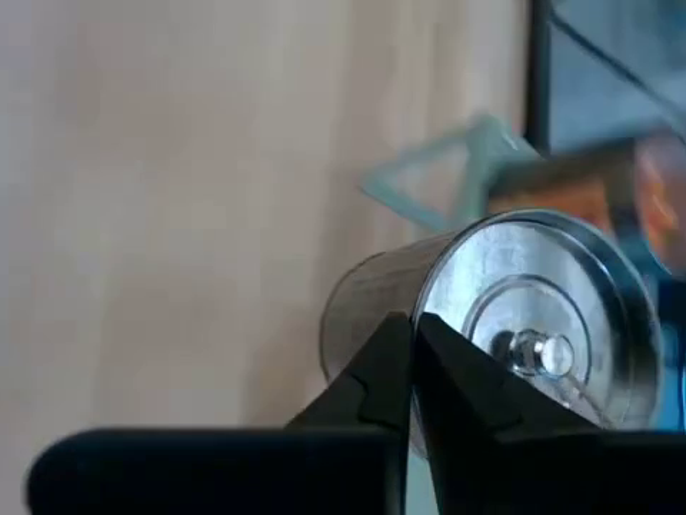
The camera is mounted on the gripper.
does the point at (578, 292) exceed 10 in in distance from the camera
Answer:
Nope
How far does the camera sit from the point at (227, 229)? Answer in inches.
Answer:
12.8
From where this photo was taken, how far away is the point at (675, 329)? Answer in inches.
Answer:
93.9
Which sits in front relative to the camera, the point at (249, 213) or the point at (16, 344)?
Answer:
point at (16, 344)
